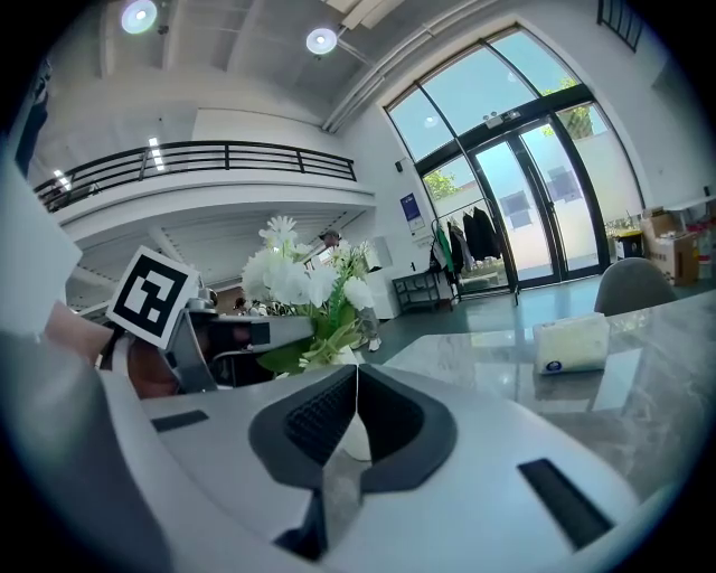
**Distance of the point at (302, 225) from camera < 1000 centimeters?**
Yes

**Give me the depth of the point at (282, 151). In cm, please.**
Close to 254.5 centimeters.

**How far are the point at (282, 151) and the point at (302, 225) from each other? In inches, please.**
I'd say 70.7 inches.

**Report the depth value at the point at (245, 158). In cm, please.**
Close to 211.2 centimeters.

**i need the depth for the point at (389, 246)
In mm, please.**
Roughly 3533 millimeters from the viewpoint.

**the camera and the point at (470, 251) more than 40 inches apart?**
Yes

